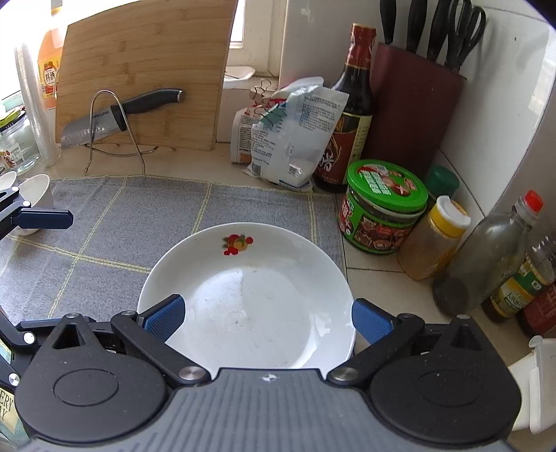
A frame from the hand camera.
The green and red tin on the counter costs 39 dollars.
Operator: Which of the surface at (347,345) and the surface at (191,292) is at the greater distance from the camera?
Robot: It's the surface at (191,292).
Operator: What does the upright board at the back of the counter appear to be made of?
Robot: Wood.
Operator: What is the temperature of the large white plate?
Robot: The photo cannot show that.
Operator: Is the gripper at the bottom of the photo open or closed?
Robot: It is open.
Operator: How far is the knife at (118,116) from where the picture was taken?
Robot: Estimated at 31.4 centimeters.
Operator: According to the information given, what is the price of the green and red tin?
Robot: 39 dollars.
